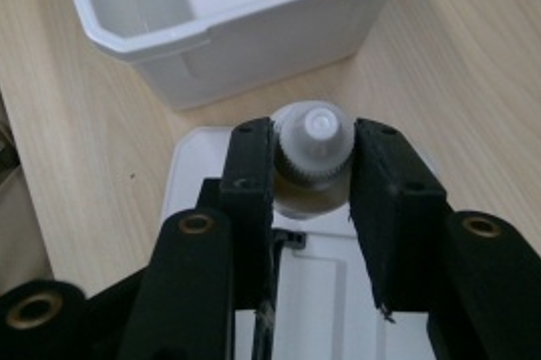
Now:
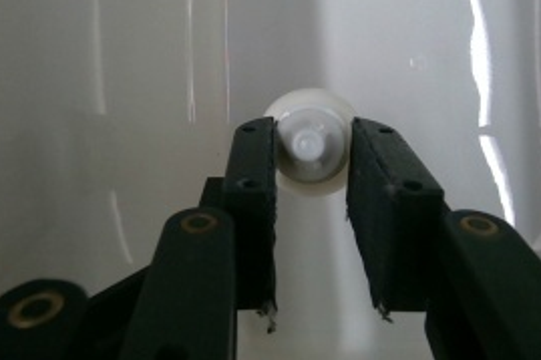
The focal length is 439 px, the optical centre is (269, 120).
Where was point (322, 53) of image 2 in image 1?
out of view
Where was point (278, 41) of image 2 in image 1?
out of view
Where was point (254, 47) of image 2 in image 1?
out of view
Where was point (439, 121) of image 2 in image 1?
out of view
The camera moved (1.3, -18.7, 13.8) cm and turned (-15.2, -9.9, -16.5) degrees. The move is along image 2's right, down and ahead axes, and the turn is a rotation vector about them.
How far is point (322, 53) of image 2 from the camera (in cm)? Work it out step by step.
In image 1: out of view, so can't triangulate
Depth by eye ≈ 17.4 cm
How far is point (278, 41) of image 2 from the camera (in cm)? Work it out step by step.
In image 1: out of view, so can't triangulate
Depth by eye ≈ 17.5 cm
